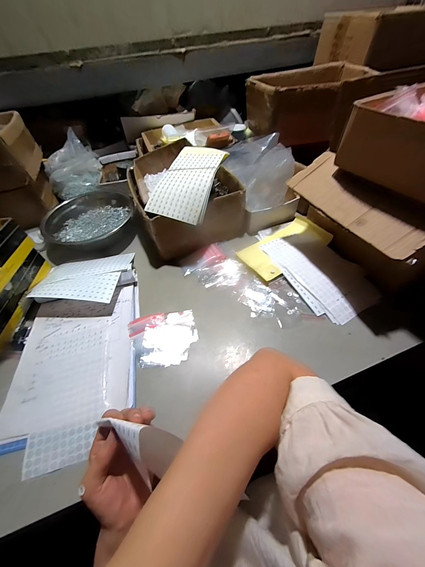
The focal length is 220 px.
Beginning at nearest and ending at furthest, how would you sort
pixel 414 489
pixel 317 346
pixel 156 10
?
1. pixel 414 489
2. pixel 317 346
3. pixel 156 10

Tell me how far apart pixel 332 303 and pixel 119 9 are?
0.951 metres

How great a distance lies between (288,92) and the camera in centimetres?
55.9

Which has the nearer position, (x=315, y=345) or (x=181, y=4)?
(x=315, y=345)

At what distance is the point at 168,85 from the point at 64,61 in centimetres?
31.9

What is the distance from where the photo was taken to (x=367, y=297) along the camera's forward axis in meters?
0.449

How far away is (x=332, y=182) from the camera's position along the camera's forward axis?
0.446m

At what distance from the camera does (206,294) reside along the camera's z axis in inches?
19.71

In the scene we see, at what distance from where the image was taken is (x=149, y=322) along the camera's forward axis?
0.444 metres

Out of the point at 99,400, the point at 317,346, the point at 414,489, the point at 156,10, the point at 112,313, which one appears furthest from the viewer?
the point at 156,10

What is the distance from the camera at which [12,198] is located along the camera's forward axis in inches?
25.44

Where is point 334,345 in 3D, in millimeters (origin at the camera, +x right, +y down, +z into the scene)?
(228, 116, 408)

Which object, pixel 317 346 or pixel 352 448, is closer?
pixel 352 448

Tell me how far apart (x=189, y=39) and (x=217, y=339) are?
3.019 feet

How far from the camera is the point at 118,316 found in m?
0.468

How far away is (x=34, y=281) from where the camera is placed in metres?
0.530

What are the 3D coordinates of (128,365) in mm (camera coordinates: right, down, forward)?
(-157, 153, 404)

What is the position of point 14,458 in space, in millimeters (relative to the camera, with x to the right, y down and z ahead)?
(-310, 274, 340)

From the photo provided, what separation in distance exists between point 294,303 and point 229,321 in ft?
0.474

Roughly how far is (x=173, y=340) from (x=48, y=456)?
24.9 centimetres

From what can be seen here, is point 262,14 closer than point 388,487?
No

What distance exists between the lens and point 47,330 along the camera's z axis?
46.1cm

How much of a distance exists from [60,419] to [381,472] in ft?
1.422
